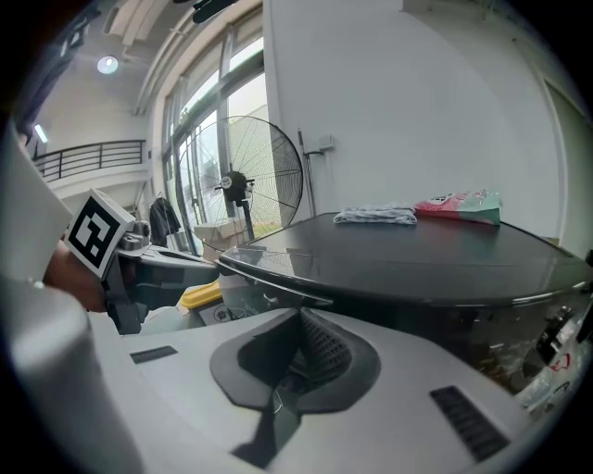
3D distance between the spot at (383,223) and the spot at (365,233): 10.3 centimeters
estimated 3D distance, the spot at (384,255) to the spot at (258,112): 185.0 centimeters
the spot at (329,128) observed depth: 70.7 centimeters
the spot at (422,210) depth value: 30.1 centimeters
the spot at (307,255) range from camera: 15.9 centimeters
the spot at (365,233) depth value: 21.2 centimeters
